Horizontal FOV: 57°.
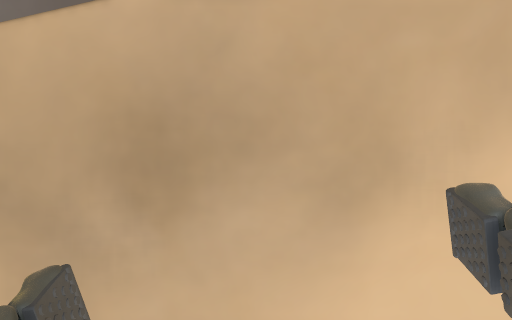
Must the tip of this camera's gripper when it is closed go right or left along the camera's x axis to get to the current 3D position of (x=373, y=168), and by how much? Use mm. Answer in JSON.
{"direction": "right", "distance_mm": 44}

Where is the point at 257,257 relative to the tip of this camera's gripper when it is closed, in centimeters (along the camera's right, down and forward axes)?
(-0.1, 0.9, 4.6)

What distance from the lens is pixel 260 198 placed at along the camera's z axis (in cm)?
18.6

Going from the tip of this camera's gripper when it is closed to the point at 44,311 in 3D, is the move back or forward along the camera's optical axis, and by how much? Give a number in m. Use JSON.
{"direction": "back", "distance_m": 0.018}

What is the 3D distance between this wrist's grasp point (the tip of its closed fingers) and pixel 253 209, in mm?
42

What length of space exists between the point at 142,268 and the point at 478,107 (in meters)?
0.146

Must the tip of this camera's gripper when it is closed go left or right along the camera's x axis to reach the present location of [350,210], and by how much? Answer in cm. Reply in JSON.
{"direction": "right", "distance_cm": 3.6}

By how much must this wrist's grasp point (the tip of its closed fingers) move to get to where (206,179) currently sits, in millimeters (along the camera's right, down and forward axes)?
(-21, -23, 37)

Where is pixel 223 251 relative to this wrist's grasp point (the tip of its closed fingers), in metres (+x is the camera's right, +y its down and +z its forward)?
(-0.015, 0.007, 0.045)

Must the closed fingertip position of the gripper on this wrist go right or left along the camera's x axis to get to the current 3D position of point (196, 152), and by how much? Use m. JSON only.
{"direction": "left", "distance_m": 0.024}

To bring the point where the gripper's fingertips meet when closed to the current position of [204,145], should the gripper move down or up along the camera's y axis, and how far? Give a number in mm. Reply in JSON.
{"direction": "up", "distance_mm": 36}

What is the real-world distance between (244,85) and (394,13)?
5.9 centimetres

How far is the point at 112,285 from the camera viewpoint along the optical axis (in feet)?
0.643

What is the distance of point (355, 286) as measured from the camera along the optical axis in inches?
7.73

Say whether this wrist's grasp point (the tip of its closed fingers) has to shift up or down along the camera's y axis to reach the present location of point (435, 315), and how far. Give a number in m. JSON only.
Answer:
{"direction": "down", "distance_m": 0.036}

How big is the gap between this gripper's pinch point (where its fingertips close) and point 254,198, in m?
0.042

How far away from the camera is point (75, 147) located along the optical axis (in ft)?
0.590

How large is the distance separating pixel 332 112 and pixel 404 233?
2.30 inches

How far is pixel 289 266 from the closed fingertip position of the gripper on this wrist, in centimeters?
5.1

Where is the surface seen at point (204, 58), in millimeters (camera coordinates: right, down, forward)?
(-19, -37, 171)
